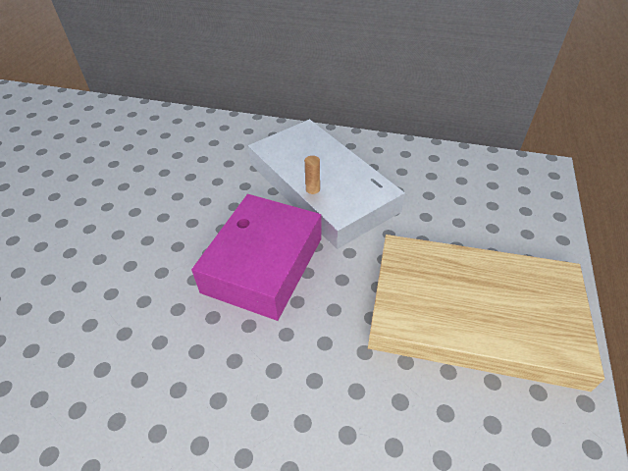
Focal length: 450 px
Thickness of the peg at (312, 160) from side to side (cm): 2.0
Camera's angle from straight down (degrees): 42
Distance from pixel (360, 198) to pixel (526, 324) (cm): 24.8
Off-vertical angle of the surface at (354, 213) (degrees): 89
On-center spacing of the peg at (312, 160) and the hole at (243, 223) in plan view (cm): 11.2
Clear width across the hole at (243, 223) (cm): 1.6
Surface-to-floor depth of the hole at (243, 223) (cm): 1.3
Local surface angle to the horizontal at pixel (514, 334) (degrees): 0
